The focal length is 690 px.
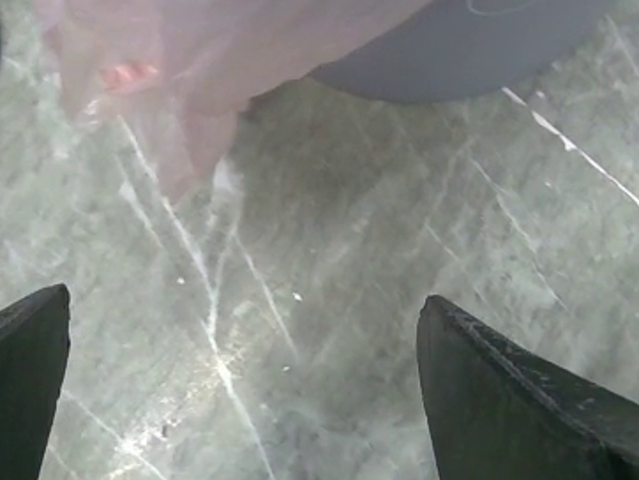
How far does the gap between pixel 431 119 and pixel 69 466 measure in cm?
21.0

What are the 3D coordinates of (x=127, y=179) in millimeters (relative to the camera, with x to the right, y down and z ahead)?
(-85, -27, 301)

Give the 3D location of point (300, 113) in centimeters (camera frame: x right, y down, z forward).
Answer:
(-0.8, -5.5, 30.2)

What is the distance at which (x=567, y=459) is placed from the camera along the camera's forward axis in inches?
3.05

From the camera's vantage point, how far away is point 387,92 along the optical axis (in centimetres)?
28.5

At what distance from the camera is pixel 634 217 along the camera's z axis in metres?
0.28

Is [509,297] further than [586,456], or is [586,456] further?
[509,297]

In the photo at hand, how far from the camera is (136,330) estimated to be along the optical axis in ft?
0.95

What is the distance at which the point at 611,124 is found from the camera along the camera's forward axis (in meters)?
0.29

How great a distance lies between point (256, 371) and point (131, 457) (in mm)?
62

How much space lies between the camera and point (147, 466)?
278 mm

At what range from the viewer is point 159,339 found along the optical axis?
288 mm

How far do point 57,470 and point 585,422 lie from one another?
252 millimetres

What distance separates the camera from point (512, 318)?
281mm

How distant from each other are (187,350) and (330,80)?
0.13m

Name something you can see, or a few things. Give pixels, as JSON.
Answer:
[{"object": "bin wall", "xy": [502, 29]}]

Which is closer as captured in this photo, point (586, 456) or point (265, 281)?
point (586, 456)
